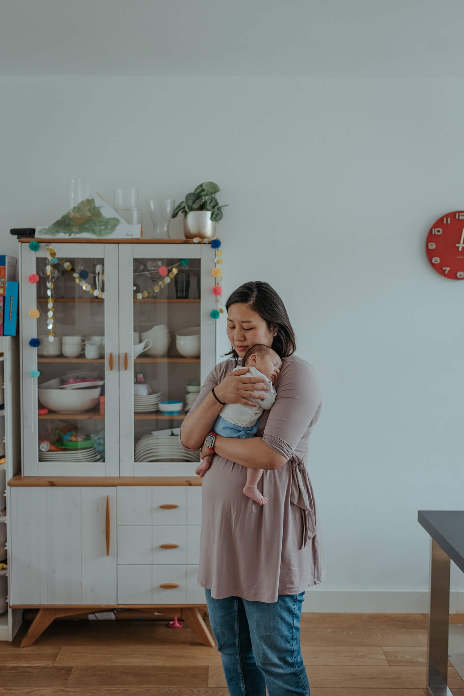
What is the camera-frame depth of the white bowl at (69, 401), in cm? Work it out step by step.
Edge pixels: (38, 399), (98, 398)
True span across the line of sight ≈ 28.1 cm
Span in the image = √((98 − 38)² + (399 − 398)²) = 60 px
Focal length ≈ 490 px
Depth = focal length × true span ÷ span in the image = 490 × 28.1 ÷ 60 = 229.5 cm
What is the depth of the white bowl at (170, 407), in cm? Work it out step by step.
Edge pixels: (158, 407), (182, 407)
True span across the line of sight ≈ 11.4 cm
Span in the image = 182 − 158 = 24 px
Depth = focal length × true span ÷ span in the image = 490 × 11.4 ÷ 24 = 232.8 cm
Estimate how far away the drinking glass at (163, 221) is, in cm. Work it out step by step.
Edge pixels: (162, 198), (162, 239)
True span across the line of sight ≈ 19.4 cm
Span in the image = 239 − 198 = 41 px
Depth = focal length × true span ÷ span in the image = 490 × 19.4 ÷ 41 = 231.9 cm
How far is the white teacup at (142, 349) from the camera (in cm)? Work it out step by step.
Edge pixels: (133, 354), (152, 340)
True span across the line of sight ≈ 11.1 cm
Span in the image = √((152 − 133)² + (354 − 340)²) = 24 px
Depth = focal length × true span ÷ span in the image = 490 × 11.1 ÷ 24 = 226.6 cm
